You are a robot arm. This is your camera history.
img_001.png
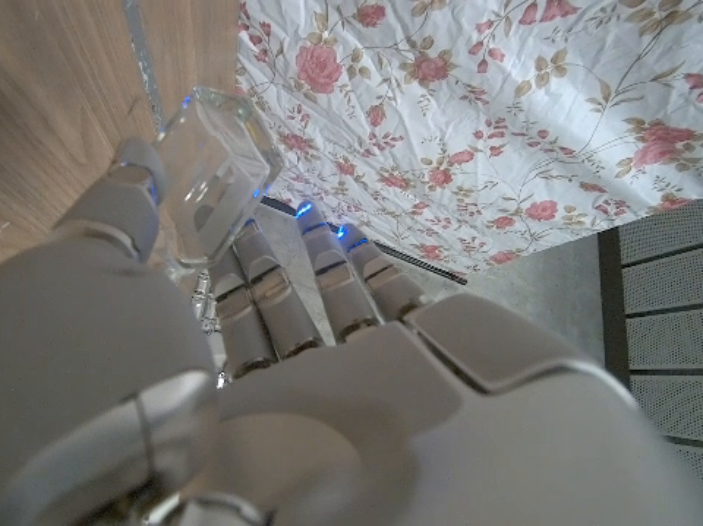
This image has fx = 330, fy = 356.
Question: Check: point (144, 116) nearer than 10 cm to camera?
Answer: Nope

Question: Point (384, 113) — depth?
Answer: Point (384, 113) sits about 60.9 cm away.

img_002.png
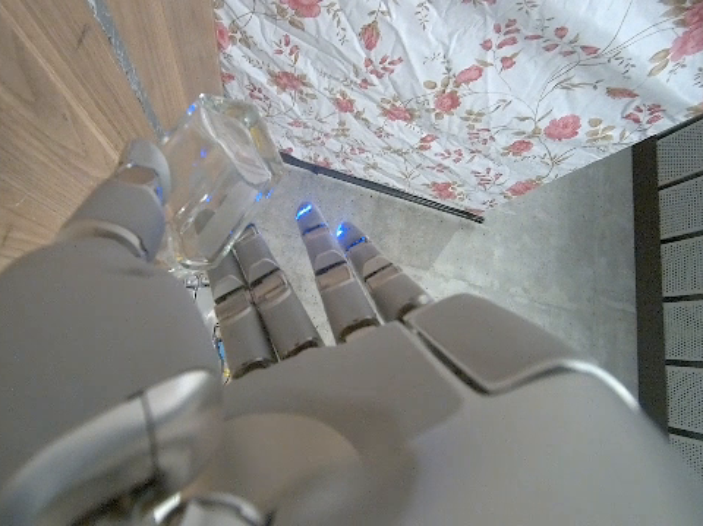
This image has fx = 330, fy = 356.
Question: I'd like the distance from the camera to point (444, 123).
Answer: It's 72.9 cm away.

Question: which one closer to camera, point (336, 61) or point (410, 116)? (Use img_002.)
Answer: That's point (336, 61).

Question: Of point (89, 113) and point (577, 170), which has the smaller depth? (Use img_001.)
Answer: Point (89, 113), by the look of it.

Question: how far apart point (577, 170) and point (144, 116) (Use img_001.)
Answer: It comes to 68.4 cm.

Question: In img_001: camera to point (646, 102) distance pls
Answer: Somewhere near 51.6 cm.

